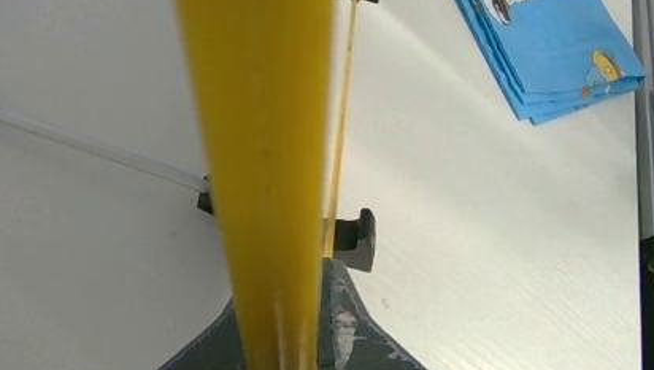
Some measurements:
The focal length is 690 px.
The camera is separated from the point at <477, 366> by 0.316 meters.
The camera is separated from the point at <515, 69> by 0.434 meters.
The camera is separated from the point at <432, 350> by 0.303 meters.
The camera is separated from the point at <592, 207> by 0.446 meters.
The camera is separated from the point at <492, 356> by 0.326 meters.
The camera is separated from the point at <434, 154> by 0.361 meters.
